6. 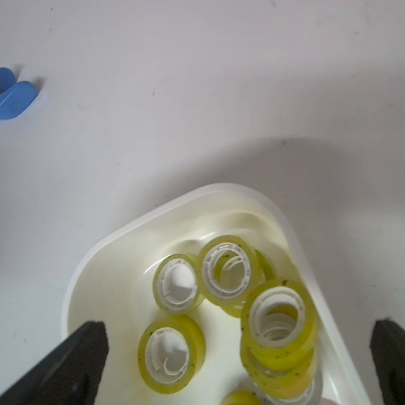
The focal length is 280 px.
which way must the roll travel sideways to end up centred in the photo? Left
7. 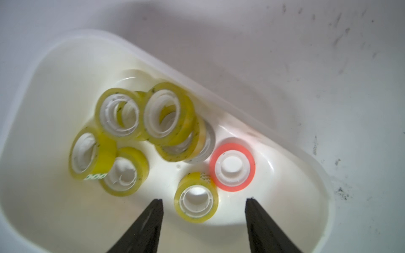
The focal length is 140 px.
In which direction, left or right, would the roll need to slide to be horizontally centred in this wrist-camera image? Right
